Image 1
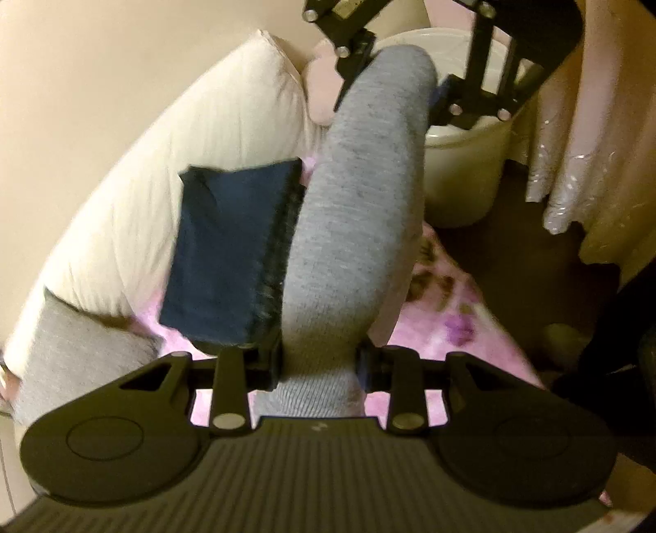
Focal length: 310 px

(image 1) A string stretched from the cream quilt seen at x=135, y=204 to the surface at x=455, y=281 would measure 652 mm.
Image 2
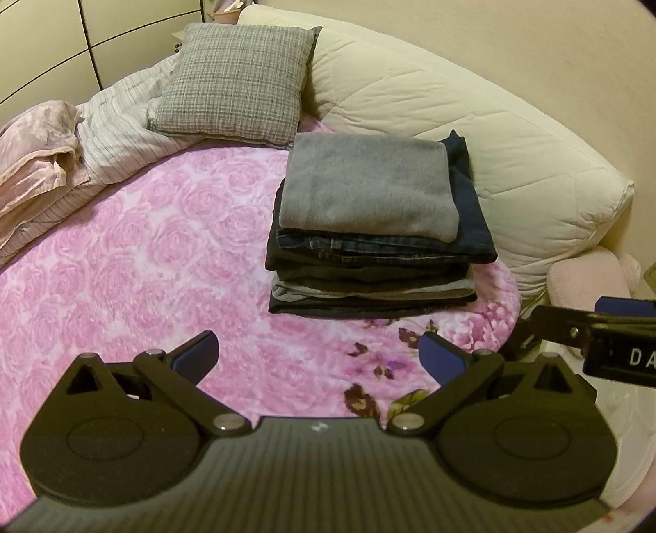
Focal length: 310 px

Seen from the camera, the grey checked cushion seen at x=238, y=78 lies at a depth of 668 mm.
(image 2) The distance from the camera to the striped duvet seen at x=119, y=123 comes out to 689 mm.
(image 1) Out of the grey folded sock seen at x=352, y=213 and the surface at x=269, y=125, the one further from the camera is the surface at x=269, y=125.
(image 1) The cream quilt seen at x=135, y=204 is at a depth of 568 mm.
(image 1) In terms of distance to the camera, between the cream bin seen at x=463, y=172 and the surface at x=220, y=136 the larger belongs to the cream bin seen at x=463, y=172.
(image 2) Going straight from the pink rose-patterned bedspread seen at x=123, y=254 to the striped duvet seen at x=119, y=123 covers 469 mm.
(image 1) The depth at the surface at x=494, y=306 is 847 mm.
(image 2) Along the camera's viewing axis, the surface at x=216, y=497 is 40 mm out.
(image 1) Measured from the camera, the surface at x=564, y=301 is 739 mm away.
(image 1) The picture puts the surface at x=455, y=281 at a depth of 454 mm.
